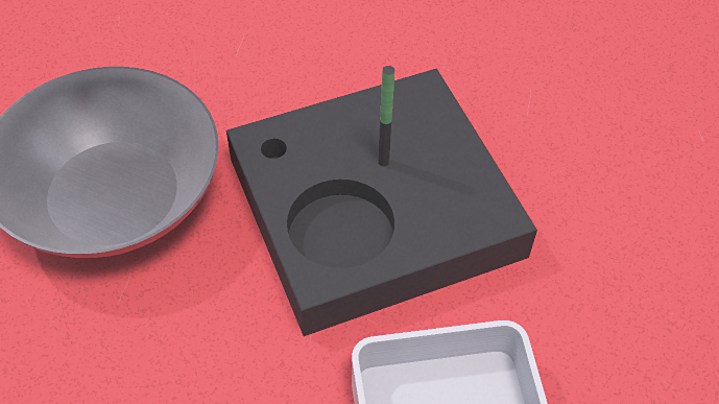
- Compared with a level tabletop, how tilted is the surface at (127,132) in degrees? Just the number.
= 43
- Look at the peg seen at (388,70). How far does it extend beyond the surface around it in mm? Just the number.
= 61
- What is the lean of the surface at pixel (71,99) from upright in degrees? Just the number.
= 34
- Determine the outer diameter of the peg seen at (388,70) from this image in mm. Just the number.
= 5
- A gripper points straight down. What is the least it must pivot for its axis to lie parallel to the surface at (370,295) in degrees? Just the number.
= 0
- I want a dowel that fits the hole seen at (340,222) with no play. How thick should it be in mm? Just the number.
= 48
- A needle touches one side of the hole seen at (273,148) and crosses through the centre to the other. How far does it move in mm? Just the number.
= 12
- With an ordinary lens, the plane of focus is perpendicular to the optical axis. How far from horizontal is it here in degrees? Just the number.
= 36
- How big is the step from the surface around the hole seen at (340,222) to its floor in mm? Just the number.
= 12
